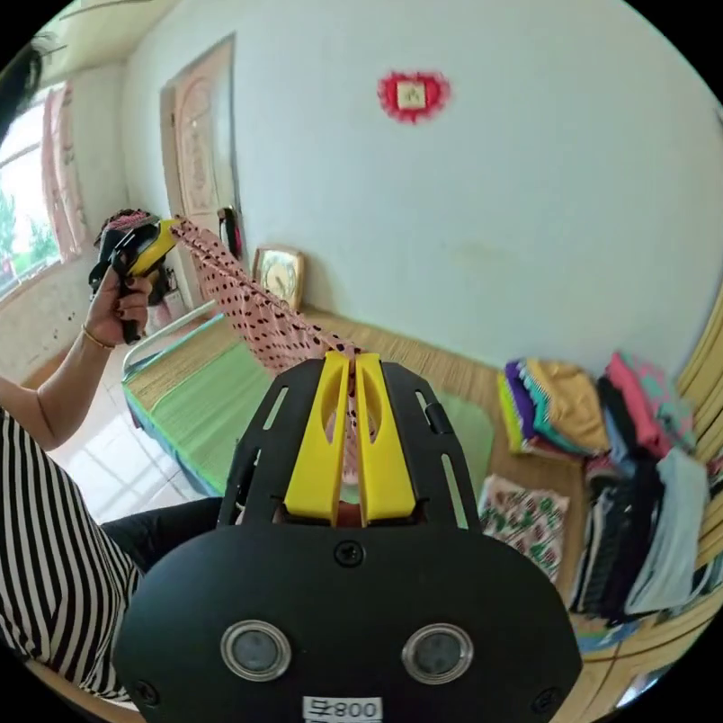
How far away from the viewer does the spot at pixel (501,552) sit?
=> 4.4 cm
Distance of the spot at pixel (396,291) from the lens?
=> 108.6 cm
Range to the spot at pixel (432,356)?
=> 111.4 cm
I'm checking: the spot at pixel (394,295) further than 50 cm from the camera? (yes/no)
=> yes
